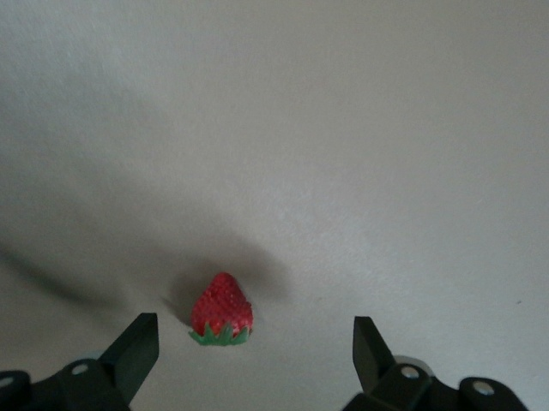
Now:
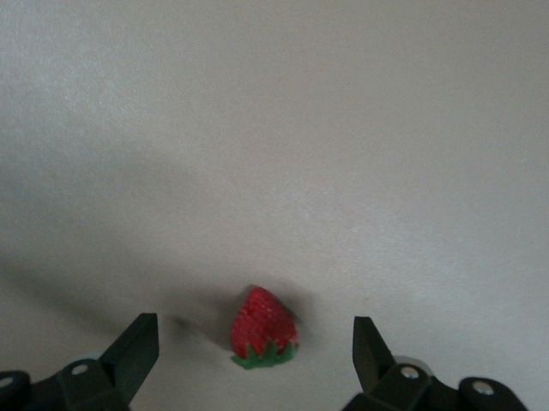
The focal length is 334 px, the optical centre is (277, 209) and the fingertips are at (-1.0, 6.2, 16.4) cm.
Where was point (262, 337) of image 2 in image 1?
[221, 319]
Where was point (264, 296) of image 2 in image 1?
[229, 282]
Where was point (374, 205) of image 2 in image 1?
[344, 216]
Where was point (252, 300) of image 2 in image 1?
[217, 283]
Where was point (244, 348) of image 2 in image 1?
[203, 327]
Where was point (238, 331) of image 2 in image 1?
[200, 310]
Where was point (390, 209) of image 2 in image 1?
[358, 222]
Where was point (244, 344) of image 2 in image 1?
[204, 323]
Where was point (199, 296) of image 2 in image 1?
[169, 272]
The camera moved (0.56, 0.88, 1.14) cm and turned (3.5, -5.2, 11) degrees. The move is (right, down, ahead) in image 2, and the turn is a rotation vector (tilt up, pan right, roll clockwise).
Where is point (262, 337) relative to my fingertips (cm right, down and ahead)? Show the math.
In image 1: (221, 319)
Lens distortion: small
With the camera's turn undone = (221, 319) rotated by (-3.5, 5.2, -11) degrees = (275, 347)
Shift in x = 275 - 262 = 13 px
Pixels from centre = 275 - 277 = -2 px
Depth = (focal length · move right - pixels from centre · move ahead) / shift = (334 · 0.56 - (-2) · 1.14) / 13 = (187.04 - (-2.28)) / 13 = 189.32 / 13 = 14.6 cm
Right of the camera = (x - centre x) · depth / focal length = (262 - 277) · 14.6 / 334 = -0.7 cm
Down from the camera = (y - centre y) · depth / focal length = (337 - 209) · 14.6 / 334 = 5.6 cm
From the fingertips = (right, down, depth) - fingertips = (-0.7, 5.6, 14.6) - (-1.0, 6.2, 16.4) = (0.3, -0.6, -1.8) cm
Between the fingers? yes
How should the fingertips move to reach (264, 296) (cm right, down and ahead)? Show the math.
In image 1: (229, 282)
Lens distortion: small
With the camera's turn undone = (229, 282) rotated by (-3.5, 5.2, -11) degrees = (276, 308)
Shift in x = 276 - 264 = 12 px
Pixels from centre = 276 - 277 = -1 px
Depth = (focal length · move right - pixels from centre · move ahead) / shift = (334 · 0.56 - (-1) · 1.14) / 12 = (187.04 - (-1.14)) / 12 = 188.18 / 12 = 15.7 cm
Right of the camera = (x - centre x) · depth / focal length = (264 - 277) · 15.7 / 334 = -0.6 cm
Down from the camera = (y - centre y) · depth / focal length = (296 - 209) · 15.7 / 334 = 4.1 cm
From the fingertips = (right, down, depth) - fingertips = (-0.6, 4.1, 15.7) - (-1.0, 6.2, 16.4) = (0.4, -2.1, -0.7) cm
Between the fingers? no
